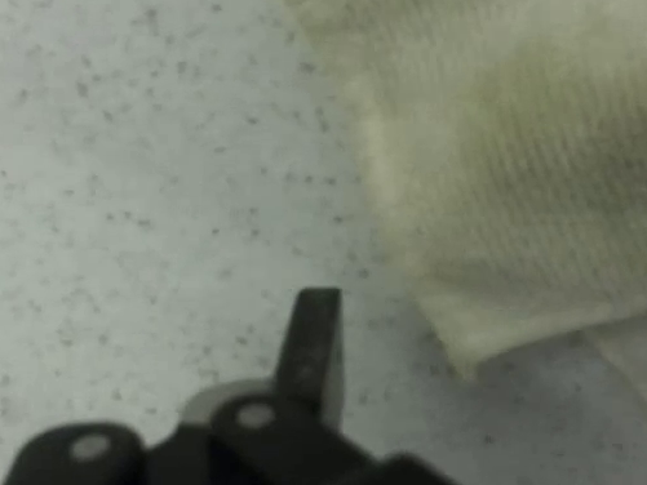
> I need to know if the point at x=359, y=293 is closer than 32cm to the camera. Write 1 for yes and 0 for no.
1
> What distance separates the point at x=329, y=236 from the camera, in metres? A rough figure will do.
0.18m
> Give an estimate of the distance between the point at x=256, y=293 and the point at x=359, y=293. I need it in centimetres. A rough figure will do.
2cm
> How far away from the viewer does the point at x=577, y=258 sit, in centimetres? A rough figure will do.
16cm
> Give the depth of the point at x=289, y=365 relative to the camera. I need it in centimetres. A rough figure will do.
13cm
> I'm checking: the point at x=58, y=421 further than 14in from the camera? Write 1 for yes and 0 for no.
0
